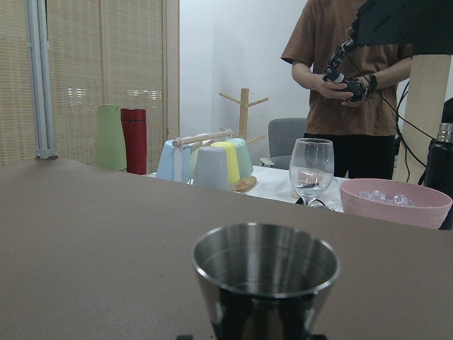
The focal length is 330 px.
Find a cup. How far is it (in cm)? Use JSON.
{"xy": [266, 276], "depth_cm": 13.0}
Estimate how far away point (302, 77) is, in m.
1.362
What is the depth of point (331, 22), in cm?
127.8
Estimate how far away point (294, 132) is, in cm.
217.3
